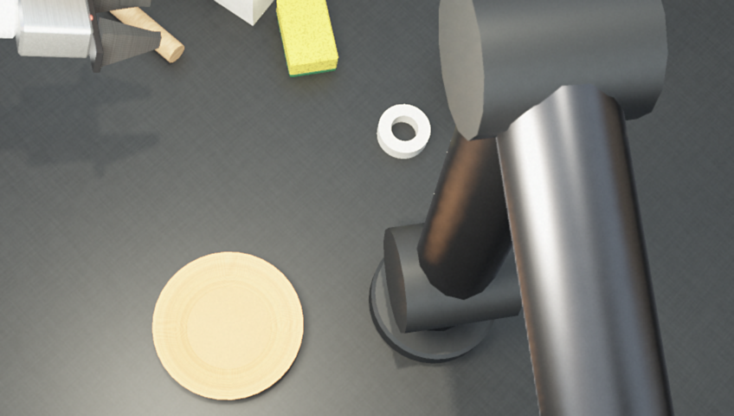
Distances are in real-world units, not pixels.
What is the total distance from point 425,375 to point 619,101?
54.2cm

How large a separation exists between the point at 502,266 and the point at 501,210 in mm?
190

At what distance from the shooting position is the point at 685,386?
112.1 cm

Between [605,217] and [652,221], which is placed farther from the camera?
[652,221]

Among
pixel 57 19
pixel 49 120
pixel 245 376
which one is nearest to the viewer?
pixel 57 19

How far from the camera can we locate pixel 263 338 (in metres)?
1.09

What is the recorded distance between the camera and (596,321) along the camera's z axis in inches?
23.39

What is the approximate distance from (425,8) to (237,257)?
386 millimetres

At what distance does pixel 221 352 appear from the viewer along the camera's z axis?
1.08 meters

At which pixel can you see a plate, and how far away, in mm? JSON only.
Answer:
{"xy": [228, 325], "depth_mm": 1088}

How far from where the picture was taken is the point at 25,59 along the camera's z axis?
3.817 ft

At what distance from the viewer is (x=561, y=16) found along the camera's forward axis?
1.952ft

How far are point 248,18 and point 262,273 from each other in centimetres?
30.8

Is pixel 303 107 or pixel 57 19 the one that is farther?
pixel 303 107

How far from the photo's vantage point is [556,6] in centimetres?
59.7

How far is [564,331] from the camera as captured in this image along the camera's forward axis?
23.66 inches

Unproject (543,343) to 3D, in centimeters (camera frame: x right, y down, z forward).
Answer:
(10.5, 8.1, 61.3)

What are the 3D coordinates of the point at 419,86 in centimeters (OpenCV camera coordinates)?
(6.1, -14.3, 120.2)
